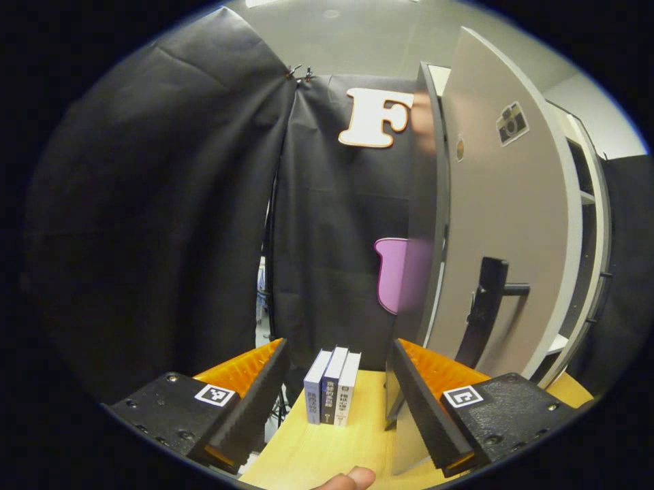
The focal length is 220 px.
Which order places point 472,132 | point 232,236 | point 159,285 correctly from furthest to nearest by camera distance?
point 232,236
point 159,285
point 472,132

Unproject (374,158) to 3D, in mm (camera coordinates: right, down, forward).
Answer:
(144, -307, 621)

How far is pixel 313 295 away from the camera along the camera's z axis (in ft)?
2.290

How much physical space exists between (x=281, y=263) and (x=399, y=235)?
1.233ft

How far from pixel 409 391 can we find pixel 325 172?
2.180ft

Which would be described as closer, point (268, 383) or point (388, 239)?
point (268, 383)

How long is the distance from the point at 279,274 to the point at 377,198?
1.330 feet

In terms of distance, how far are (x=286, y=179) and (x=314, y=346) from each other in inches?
25.94

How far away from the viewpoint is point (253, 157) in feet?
1.771

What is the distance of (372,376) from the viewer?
69.7cm

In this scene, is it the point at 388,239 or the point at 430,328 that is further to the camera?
the point at 388,239

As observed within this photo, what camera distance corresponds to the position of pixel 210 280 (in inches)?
19.52

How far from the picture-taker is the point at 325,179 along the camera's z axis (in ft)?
2.138

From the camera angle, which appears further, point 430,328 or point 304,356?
point 304,356

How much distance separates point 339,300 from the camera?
2.256ft

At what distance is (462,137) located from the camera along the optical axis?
233 mm

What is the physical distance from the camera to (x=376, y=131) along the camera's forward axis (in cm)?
60.2

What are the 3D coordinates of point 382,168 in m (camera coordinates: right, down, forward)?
(0.168, -0.271, 0.621)

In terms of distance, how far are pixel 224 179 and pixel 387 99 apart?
0.610m

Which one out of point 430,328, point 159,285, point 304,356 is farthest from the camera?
point 304,356

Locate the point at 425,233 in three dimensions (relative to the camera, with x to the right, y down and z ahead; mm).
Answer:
(181, -26, 373)

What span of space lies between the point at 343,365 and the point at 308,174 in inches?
24.61

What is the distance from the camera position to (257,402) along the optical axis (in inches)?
2.82
